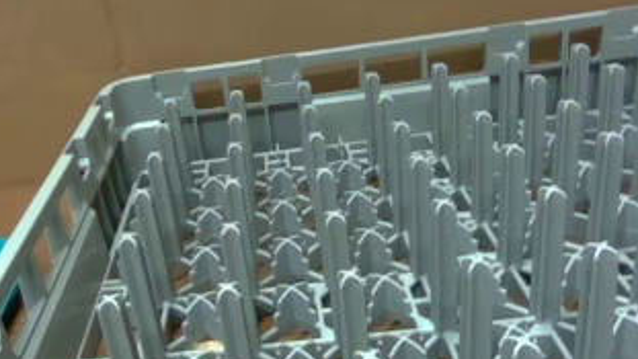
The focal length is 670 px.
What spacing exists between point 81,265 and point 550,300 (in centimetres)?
26.9

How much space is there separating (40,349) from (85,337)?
0.066 metres

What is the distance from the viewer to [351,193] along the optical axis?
0.488 meters

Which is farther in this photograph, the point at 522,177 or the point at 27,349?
the point at 522,177

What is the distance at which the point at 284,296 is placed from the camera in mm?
381

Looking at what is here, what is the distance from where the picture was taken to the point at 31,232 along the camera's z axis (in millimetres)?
336

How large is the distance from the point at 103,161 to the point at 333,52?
21.4cm

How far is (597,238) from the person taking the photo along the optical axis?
1.455 feet

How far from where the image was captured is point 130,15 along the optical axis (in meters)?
0.570

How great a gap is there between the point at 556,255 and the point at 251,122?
30.0 centimetres

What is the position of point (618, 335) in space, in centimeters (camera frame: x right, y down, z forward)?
(13.4, 7.1, 32.5)

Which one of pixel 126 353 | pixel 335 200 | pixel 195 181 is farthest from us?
pixel 195 181

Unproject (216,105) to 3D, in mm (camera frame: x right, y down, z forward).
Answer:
(-91, -65, 578)

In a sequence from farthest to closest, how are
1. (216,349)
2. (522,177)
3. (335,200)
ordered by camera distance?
1. (335,200)
2. (522,177)
3. (216,349)

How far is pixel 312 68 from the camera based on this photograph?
0.582 metres

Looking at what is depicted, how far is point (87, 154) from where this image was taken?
17.68 inches

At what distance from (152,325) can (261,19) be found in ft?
1.046

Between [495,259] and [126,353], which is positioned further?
[495,259]

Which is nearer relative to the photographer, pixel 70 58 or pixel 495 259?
pixel 495 259

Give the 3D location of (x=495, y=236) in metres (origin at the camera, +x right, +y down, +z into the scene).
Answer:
(0.111, 0.037, 0.448)

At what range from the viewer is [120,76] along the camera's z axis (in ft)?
1.948

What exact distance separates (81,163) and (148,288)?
0.479 feet

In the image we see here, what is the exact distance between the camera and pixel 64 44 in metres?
0.577
